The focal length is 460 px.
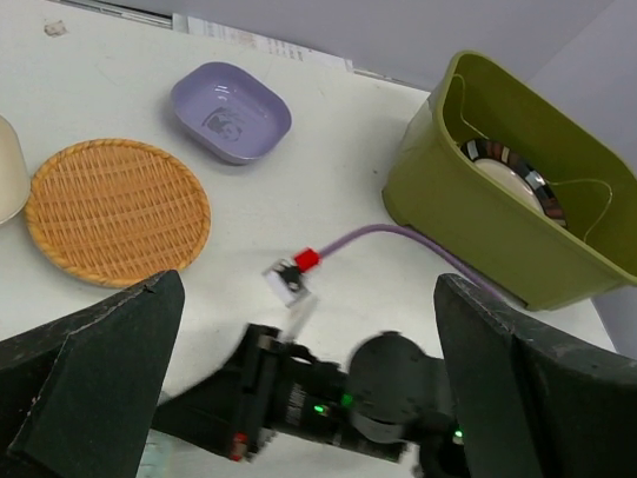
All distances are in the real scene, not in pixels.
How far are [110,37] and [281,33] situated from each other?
0.285 metres

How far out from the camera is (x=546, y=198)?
747 millimetres

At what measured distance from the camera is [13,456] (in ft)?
0.235

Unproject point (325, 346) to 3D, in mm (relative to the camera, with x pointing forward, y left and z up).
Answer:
(530, -8, -123)

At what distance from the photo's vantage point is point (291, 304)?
380 millimetres

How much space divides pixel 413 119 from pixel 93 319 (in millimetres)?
662

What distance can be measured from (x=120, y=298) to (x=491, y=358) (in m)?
0.089

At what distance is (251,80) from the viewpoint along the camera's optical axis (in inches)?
25.22

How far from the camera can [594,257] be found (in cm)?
56.4

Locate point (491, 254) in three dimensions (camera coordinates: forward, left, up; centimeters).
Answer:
(63.9, -24.1, -2.2)

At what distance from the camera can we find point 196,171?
0.565 metres

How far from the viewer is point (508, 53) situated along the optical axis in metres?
0.917

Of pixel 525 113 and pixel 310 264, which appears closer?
pixel 310 264

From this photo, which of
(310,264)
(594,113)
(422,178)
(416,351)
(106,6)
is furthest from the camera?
(594,113)

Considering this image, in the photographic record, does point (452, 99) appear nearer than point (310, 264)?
No

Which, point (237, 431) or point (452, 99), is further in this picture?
point (452, 99)

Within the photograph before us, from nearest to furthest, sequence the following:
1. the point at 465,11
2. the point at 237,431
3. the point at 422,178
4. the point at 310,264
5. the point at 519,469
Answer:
the point at 519,469, the point at 237,431, the point at 310,264, the point at 422,178, the point at 465,11

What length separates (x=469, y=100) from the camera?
75.4cm

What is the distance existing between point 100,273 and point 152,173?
0.443 ft

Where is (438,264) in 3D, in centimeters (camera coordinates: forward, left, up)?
(68.3, -17.8, -3.7)

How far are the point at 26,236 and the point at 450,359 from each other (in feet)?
1.468

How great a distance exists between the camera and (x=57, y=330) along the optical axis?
94 mm

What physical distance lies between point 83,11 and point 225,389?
54.3 centimetres
